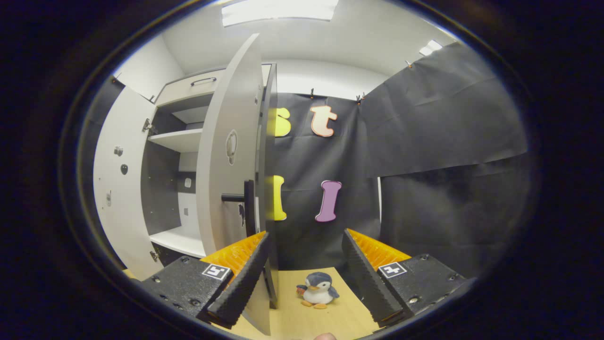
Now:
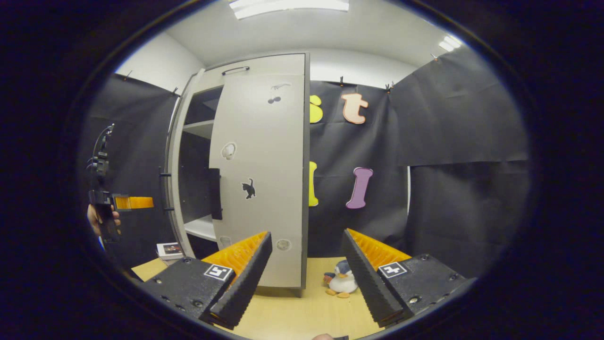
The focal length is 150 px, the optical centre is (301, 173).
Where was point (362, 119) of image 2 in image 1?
[330, 131]
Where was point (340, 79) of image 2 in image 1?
[311, 91]
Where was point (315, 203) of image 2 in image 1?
[283, 217]
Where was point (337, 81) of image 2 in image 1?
[307, 94]
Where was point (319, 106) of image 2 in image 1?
[287, 119]
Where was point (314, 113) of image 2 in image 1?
[282, 126]
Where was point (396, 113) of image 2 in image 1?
[365, 124]
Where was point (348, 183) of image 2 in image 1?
[317, 196]
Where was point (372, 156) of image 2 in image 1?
[341, 168]
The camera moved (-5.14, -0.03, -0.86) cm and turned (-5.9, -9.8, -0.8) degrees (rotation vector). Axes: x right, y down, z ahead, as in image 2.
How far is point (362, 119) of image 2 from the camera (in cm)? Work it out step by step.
Match in image 1: (330, 131)
Lens distortion: too large to triangulate
Depth ~ 96.1 cm
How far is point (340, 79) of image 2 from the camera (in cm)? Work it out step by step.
Match in image 1: (311, 91)
Lens distortion: too large to triangulate
Depth ~ 99.8 cm
